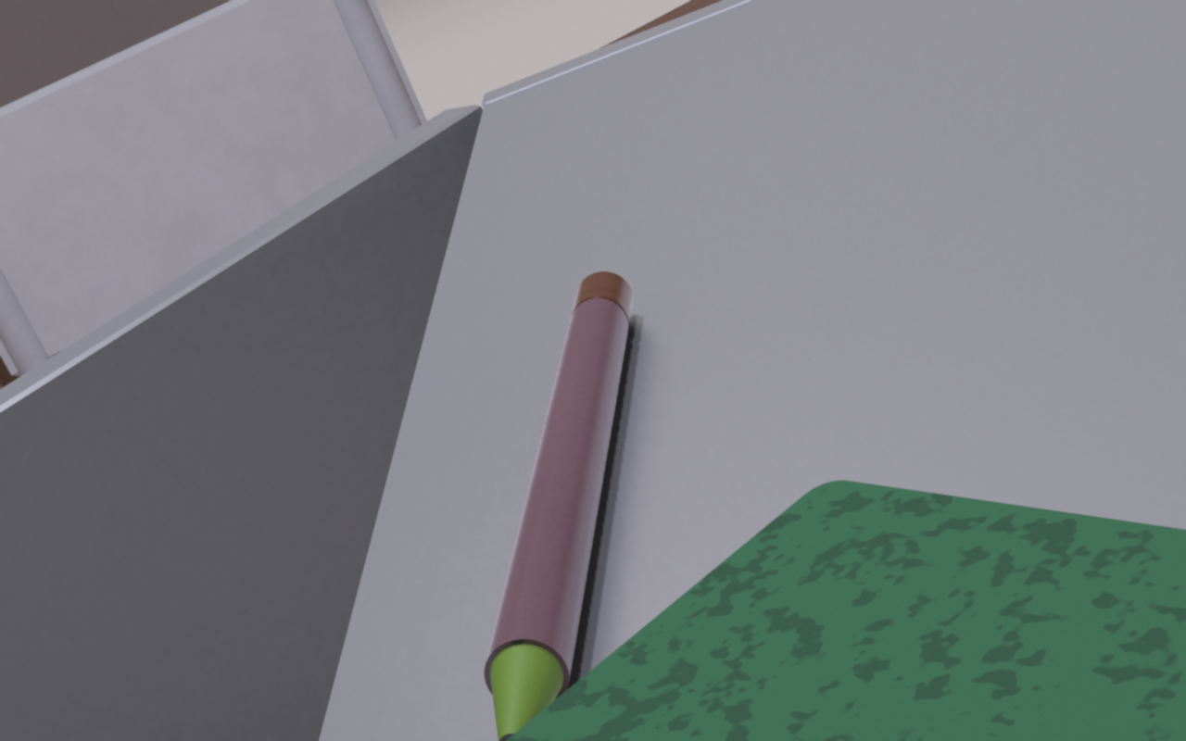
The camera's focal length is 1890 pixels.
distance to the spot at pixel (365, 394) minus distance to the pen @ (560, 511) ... 243 mm
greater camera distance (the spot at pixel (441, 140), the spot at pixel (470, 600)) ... The spot at pixel (441, 140)
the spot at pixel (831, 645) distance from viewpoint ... 143 mm
